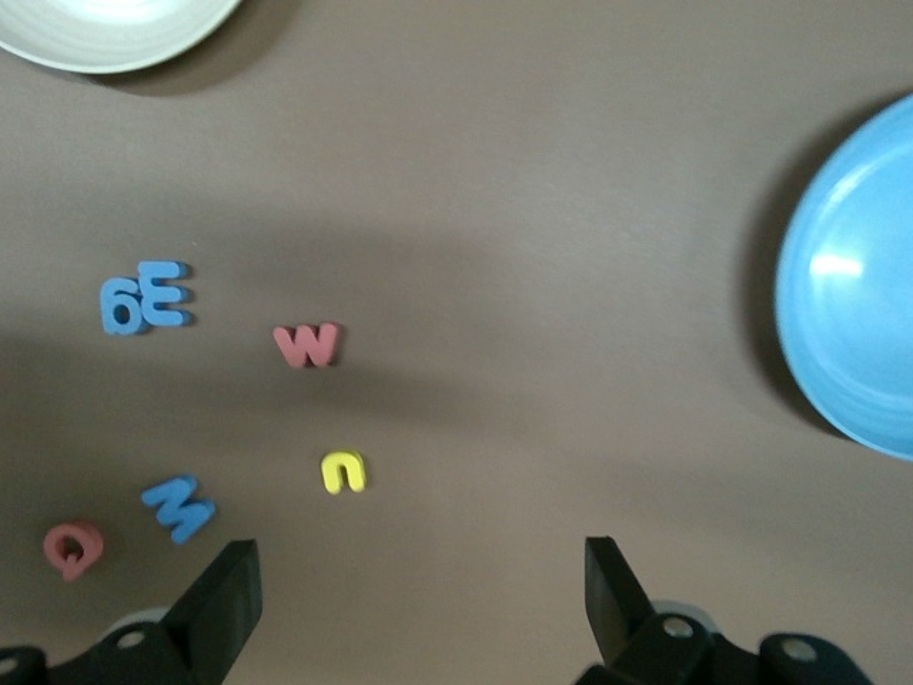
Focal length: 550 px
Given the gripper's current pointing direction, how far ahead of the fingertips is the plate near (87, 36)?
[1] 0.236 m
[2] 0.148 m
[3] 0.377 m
2

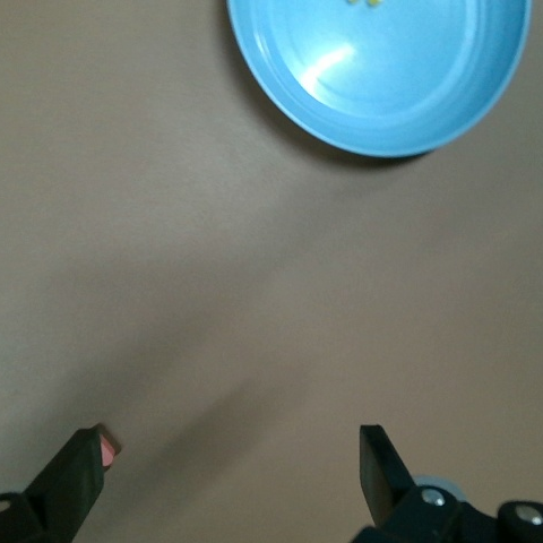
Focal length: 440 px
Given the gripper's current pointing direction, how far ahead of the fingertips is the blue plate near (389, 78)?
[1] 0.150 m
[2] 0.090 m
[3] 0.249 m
1

